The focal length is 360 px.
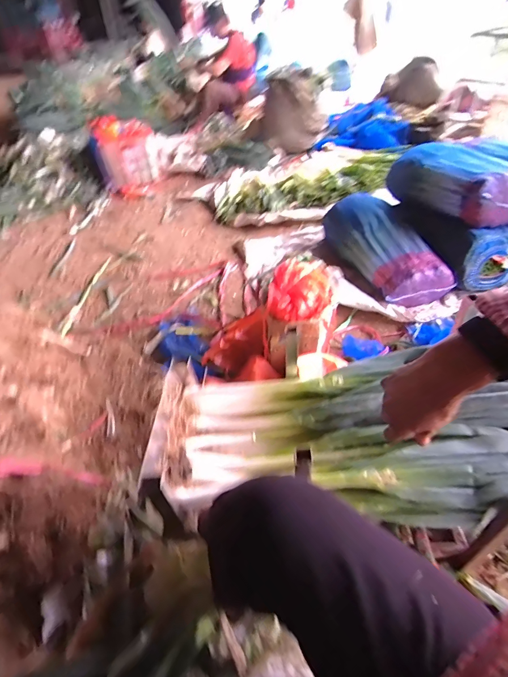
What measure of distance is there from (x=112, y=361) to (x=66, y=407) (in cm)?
21.4

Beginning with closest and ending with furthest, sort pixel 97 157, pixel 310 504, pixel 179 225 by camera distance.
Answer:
pixel 310 504
pixel 179 225
pixel 97 157

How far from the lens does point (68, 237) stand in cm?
208.1

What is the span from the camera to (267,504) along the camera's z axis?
0.451 m

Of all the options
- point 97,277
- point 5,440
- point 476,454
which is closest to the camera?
point 476,454

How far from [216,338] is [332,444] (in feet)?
2.401

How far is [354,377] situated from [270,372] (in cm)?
39.5

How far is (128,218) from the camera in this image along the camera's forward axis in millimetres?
2189

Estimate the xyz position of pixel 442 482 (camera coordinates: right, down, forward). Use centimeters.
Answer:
(33.4, 25.5, 63.2)

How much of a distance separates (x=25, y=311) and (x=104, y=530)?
1.080 m

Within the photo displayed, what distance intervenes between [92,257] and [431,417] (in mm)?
1810

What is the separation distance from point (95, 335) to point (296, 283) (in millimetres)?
816

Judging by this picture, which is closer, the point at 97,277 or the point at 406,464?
the point at 406,464

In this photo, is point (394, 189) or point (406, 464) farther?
point (394, 189)

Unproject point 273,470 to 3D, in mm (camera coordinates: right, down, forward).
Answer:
(38, 256, 691)

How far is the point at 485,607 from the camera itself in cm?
43.6

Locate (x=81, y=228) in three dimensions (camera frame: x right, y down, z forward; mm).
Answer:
(-1037, -659, 2143)

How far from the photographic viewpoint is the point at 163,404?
745mm

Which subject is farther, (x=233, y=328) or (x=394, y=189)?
(x=394, y=189)

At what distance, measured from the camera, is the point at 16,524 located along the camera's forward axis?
2.525 feet

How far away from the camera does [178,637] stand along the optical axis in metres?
0.634

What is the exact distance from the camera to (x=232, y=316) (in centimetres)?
143.8

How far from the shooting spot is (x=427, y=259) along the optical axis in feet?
4.544
